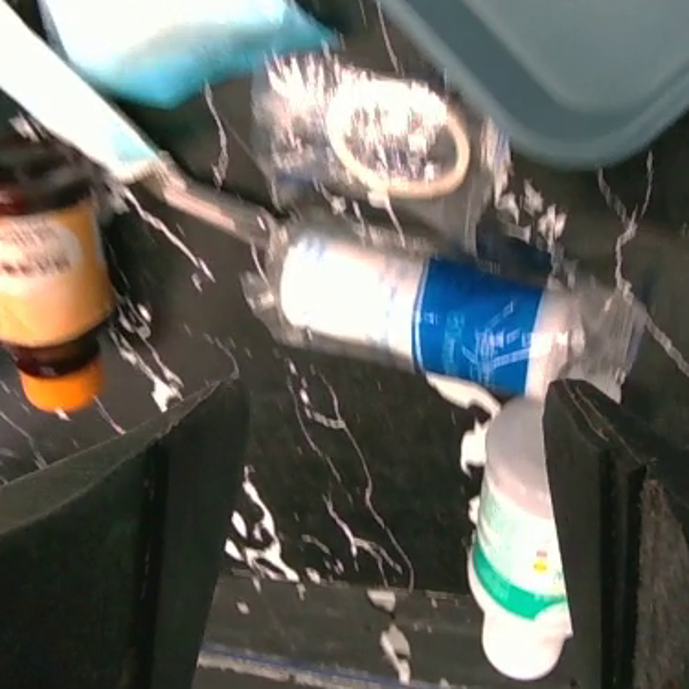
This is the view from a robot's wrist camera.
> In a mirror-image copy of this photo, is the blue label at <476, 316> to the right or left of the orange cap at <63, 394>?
left
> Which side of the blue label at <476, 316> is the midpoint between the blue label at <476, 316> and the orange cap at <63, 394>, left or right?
left
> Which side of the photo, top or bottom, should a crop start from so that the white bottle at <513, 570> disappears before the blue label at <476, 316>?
bottom
